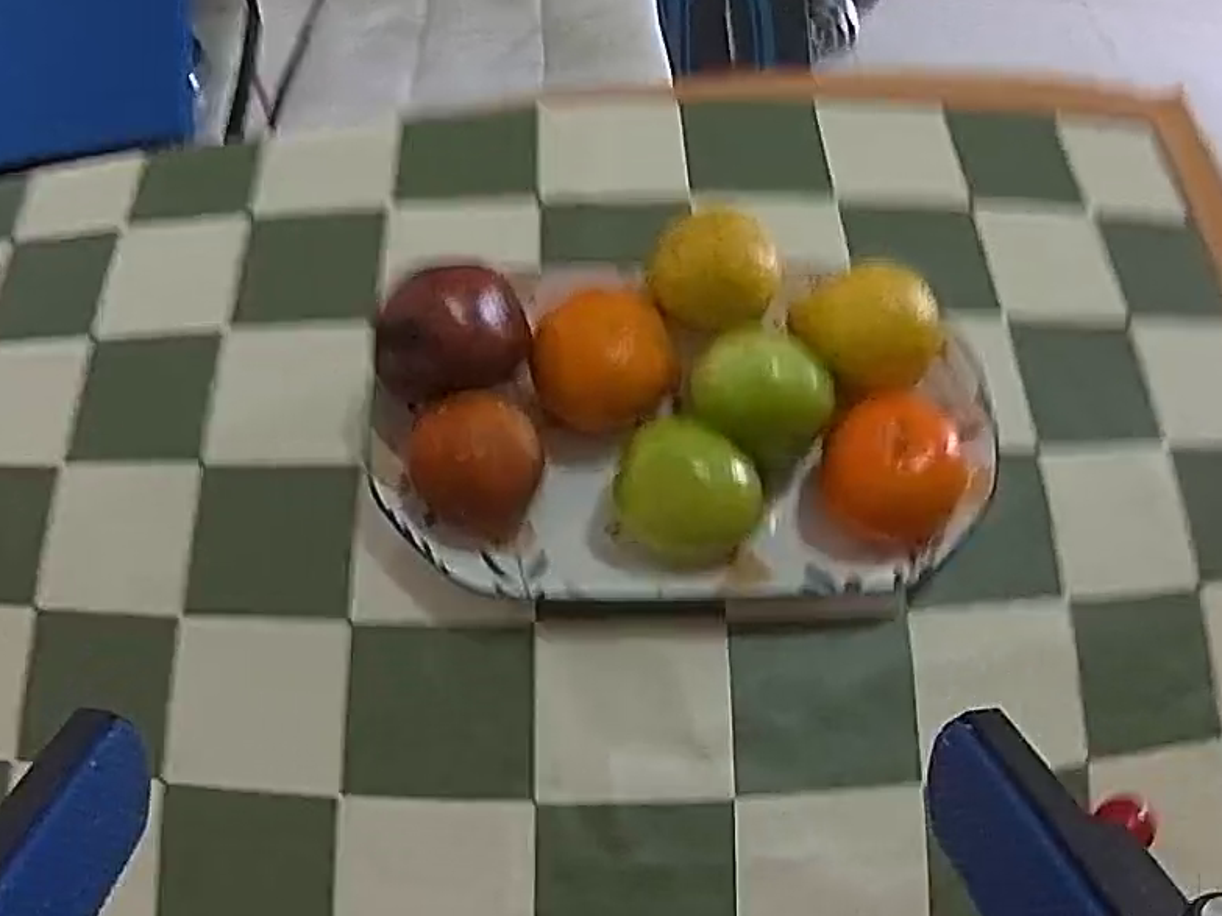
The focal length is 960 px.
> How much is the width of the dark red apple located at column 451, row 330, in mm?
Maybe 63mm.
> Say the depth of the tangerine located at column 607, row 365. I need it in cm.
Roughly 38.8cm.
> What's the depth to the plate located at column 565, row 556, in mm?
I'd say 397mm.
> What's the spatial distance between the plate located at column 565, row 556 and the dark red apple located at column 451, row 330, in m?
It's about 0.105m.
